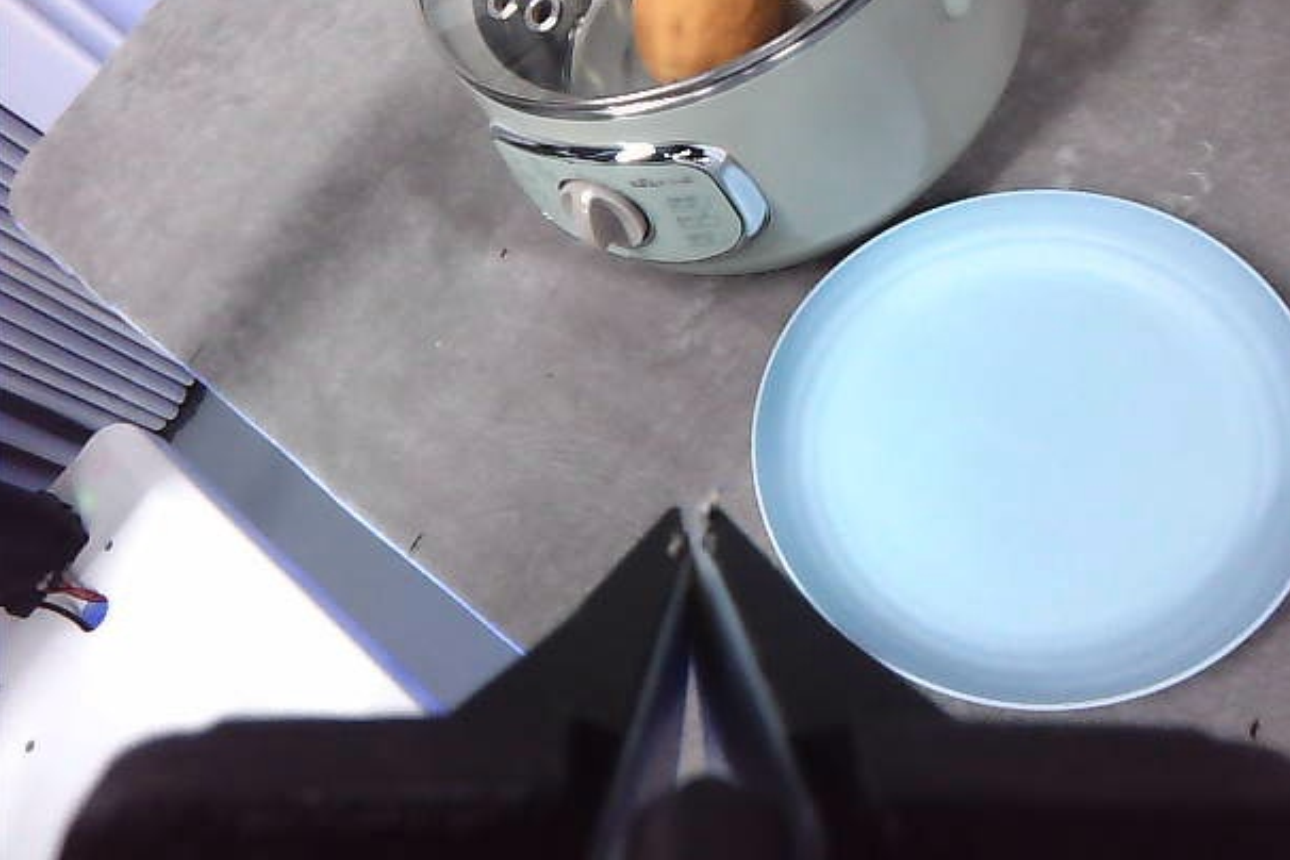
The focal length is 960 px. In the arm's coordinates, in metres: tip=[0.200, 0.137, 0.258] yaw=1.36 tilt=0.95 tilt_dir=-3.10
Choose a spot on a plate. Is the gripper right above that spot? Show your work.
Plate: at (1044, 445)
Where the gripper would land: (920, 770)
Gap right in the picture: about 0.061 m
Gap up in the picture: about 0.109 m
Picture right, in the arm's axes = (cos(yaw), sin(yaw)) = (cos(1.36), sin(1.36)) = (0.209, 0.978)
Picture up, in the arm's axes = (-sin(yaw), cos(yaw)) = (-0.978, 0.209)
Move = gap right * picture right + gap up * picture up = 0.061 * (0.209, 0.978) + 0.109 * (-0.978, 0.209) = (-0.094, 0.082) m
Goal = tip + move = (0.200, 0.137) + (-0.094, 0.082) = (0.106, 0.219) m
Distance to move = sqrt((-0.094)^2 + 0.082^2) = 0.125 m
Lined up (within 0.02 m)? 0.125 >= 0.02, so no
